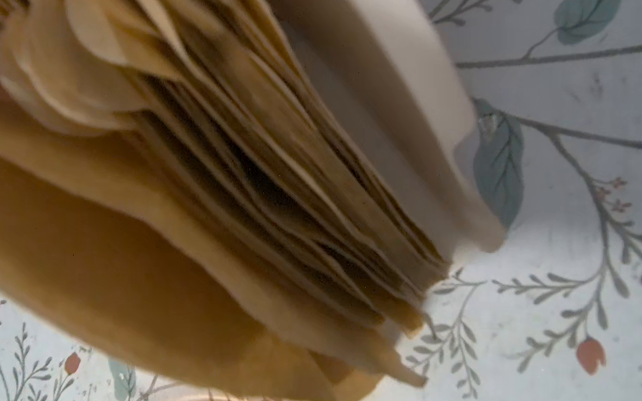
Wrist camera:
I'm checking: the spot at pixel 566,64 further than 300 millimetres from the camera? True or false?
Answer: False
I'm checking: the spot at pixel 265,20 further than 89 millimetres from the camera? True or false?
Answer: False
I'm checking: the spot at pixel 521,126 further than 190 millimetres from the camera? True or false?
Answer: False
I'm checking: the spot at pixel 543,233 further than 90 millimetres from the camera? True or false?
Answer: True
